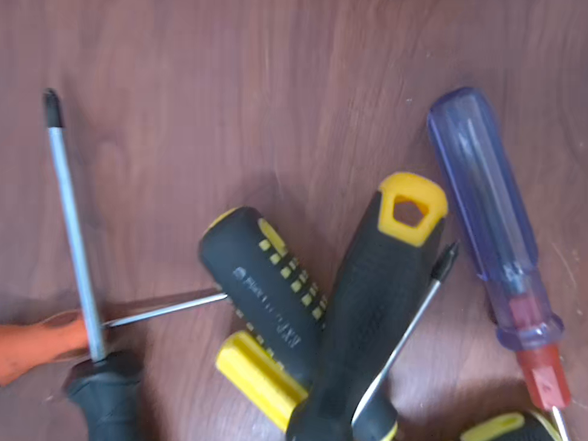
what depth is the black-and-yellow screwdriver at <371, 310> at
Maybe 12.1 centimeters.
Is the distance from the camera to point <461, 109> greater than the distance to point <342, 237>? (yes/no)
no
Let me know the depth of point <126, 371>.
It's 15.7 centimeters away.
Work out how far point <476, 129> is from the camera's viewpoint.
13.2 centimeters, roughly.
